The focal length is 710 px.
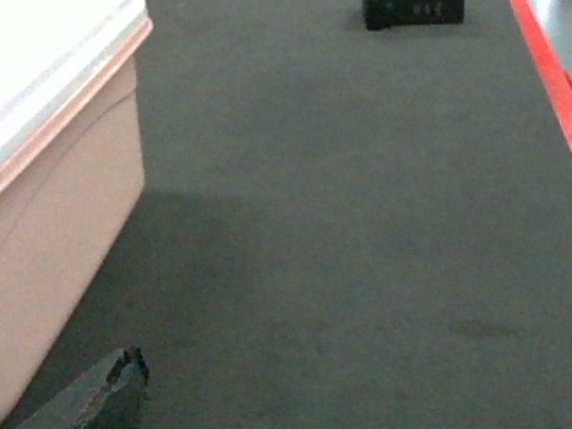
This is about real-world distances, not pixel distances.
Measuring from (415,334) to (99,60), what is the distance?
0.789ft

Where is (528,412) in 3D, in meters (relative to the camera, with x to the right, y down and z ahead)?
(0.127, 0.104, 0.360)

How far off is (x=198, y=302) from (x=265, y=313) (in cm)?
4.4

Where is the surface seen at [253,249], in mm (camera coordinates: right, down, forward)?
(-22, 25, 501)

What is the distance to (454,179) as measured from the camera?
57.5 centimetres

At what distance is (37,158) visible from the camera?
355mm

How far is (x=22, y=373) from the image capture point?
0.37 metres

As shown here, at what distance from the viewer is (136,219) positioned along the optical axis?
543 mm

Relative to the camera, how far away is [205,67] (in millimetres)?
829

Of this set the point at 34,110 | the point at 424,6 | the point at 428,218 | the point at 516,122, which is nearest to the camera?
the point at 34,110

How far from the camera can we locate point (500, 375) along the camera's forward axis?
1.259ft

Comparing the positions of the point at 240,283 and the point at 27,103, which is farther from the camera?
the point at 240,283

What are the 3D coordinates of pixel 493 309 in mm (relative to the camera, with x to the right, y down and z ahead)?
(129, 59, 430)

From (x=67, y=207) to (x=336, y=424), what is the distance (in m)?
0.19

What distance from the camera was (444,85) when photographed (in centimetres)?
75.4

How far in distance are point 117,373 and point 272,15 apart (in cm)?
95.0

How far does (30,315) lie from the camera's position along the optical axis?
0.38 metres

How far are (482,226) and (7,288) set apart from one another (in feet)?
1.05

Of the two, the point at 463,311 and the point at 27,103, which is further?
the point at 463,311

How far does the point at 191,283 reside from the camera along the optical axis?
0.47 m

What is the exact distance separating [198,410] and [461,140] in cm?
37.3

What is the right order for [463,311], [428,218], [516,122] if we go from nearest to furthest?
[463,311] < [428,218] < [516,122]

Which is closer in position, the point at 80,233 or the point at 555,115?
the point at 80,233
